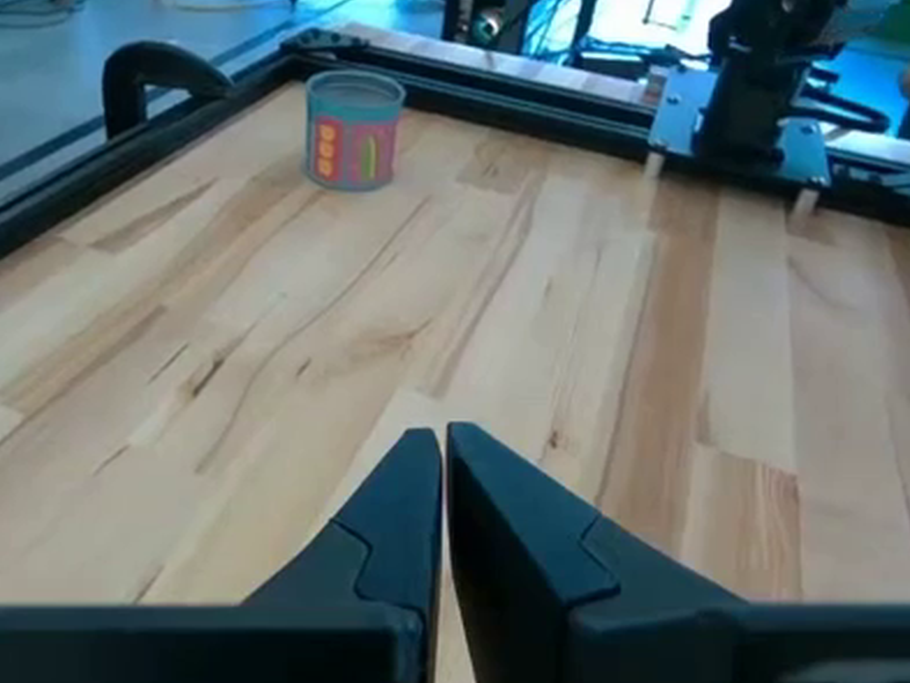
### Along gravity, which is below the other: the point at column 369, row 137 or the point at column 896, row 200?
the point at column 896, row 200

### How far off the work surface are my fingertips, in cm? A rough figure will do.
15 cm

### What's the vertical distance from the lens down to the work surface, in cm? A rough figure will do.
24 cm

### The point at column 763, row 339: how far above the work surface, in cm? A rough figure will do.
0 cm

